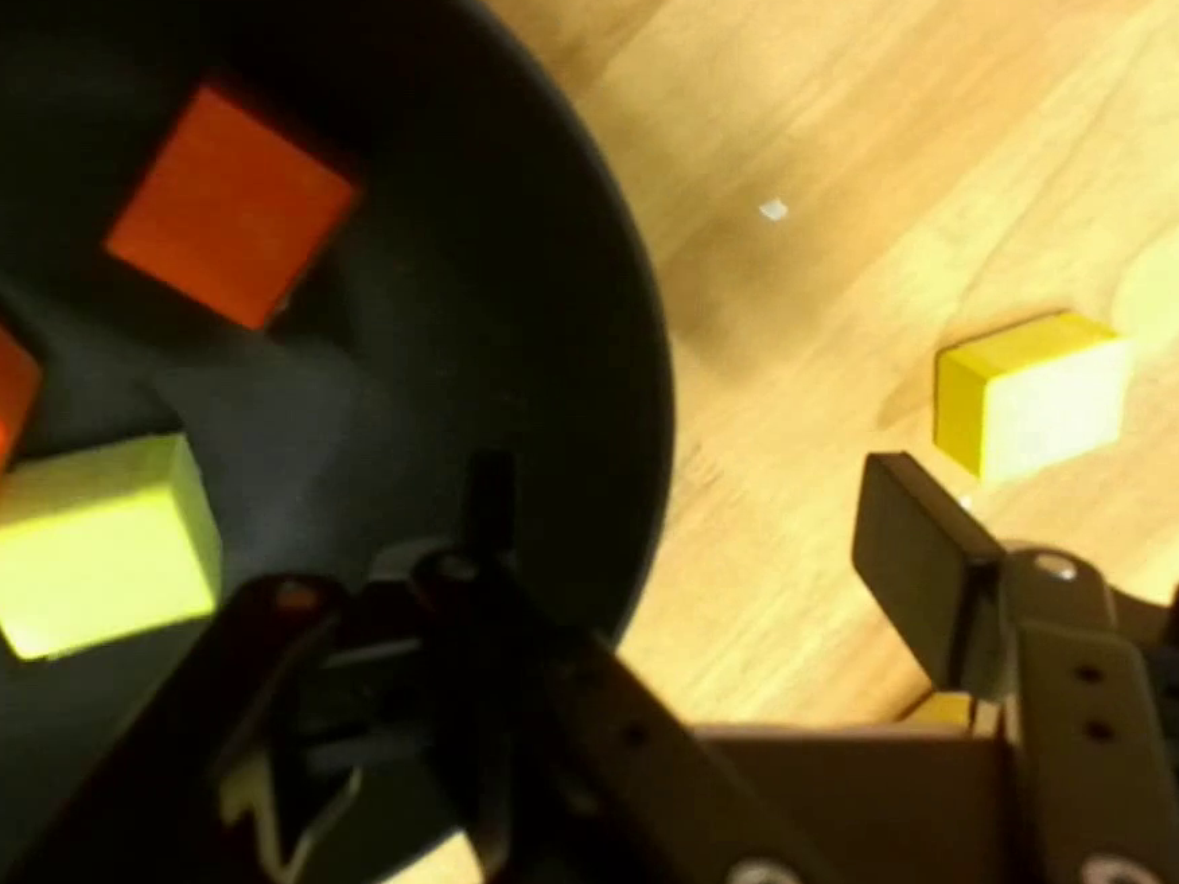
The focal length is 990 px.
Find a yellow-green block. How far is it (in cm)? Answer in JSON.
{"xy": [94, 546], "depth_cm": 16.4}
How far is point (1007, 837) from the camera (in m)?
0.08
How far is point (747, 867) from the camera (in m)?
0.07
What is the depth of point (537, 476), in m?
0.18
